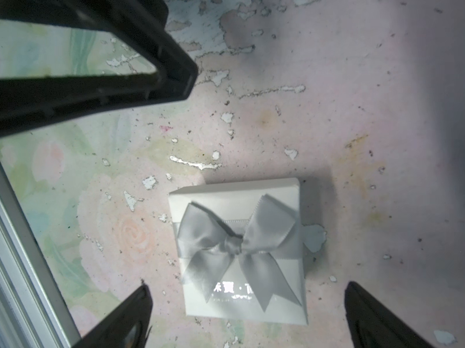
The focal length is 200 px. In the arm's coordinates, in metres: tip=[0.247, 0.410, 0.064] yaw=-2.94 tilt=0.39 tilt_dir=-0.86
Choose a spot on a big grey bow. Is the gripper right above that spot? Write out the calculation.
Big grey bow: pixel (206, 243)
Spot straight below the gripper: (247, 277)
Error right in the image ≈ -0.023 m
Error up in the image ≈ 0.016 m
Image right, in the arm's axes = (cos(yaw), sin(yaw)) = (cos(-2.94), sin(-2.94)) = (-0.980, -0.200)
Image up, in the arm's axes = (-sin(yaw), cos(yaw)) = (0.200, -0.980)
Move = error right × image right + error up × image up = -0.023 × (-0.980, -0.200) + 0.016 × (0.200, -0.980) = (0.026, -0.011) m
Goal = tip + move = (0.247, 0.410) + (0.026, -0.011) = (0.273, 0.399) m
Length of the move = √(0.026² + (-0.011)²) = 0.028 m
Lined up (within 0.02 m)? 0.028 ≥ 0.02, so no
